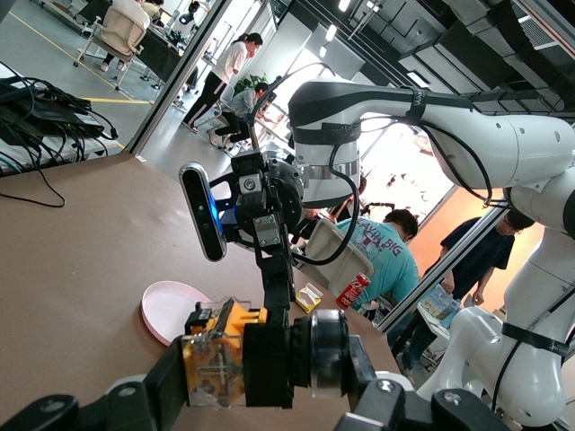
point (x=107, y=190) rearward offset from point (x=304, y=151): 48.7 cm.
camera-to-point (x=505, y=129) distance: 48.5 cm.
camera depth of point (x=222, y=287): 93.9 cm.
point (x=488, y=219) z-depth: 141.9 cm.
